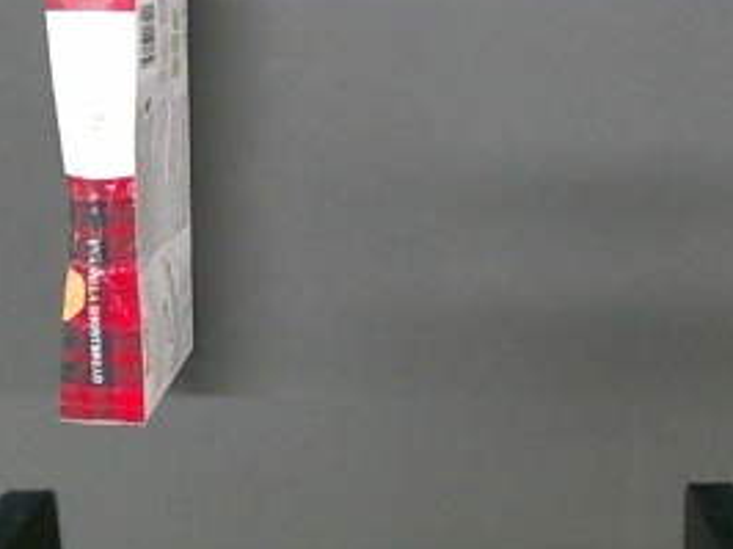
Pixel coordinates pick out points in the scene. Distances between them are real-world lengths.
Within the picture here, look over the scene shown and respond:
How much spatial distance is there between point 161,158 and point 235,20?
0.283ft

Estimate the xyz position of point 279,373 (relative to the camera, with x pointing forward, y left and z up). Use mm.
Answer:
(586, 45, -52)

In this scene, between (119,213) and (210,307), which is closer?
(119,213)

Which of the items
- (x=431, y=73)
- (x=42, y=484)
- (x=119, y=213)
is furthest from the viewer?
(x=42, y=484)

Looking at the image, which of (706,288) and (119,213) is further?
(706,288)

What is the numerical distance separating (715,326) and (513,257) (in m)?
0.114

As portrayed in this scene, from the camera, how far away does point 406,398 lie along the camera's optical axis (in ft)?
1.918

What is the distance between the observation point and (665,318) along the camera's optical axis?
56.3 centimetres

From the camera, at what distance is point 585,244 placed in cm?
55.3

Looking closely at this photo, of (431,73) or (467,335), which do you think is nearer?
(431,73)

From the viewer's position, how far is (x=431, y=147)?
54.5 cm

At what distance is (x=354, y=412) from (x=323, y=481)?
43 mm

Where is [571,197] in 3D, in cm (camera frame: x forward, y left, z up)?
(54.7, -10.7, 4.0)

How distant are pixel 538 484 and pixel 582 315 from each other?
0.322 ft

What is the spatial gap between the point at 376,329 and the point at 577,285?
0.109 meters

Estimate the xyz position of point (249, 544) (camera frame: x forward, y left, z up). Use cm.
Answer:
(61.5, 6.3, -14.7)

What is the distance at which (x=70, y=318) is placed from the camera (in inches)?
19.33

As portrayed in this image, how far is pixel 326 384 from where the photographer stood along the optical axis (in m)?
0.585

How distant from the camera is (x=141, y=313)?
1.582 feet

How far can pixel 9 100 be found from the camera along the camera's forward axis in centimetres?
54.8

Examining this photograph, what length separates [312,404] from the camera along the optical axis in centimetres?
58.9

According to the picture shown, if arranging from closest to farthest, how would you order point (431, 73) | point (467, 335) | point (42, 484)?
point (431, 73) < point (467, 335) < point (42, 484)

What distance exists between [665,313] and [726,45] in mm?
144
